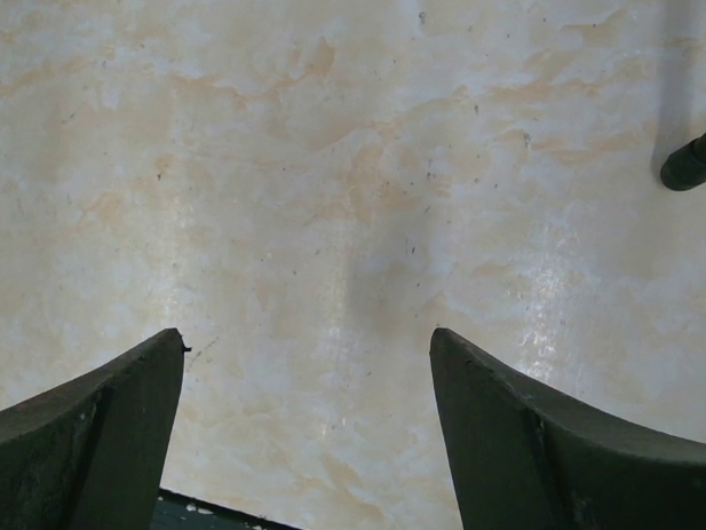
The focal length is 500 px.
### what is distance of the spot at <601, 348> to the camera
The spot at <601, 348> sits about 264 millimetres away.

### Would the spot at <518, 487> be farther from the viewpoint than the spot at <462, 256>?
no

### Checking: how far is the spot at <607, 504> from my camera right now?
62 millimetres.

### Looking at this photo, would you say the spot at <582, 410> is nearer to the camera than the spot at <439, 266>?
yes

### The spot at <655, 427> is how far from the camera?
I'd say 263 millimetres.

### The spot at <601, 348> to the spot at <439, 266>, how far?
~92 millimetres

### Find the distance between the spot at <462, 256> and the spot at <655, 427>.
I get 131 millimetres.

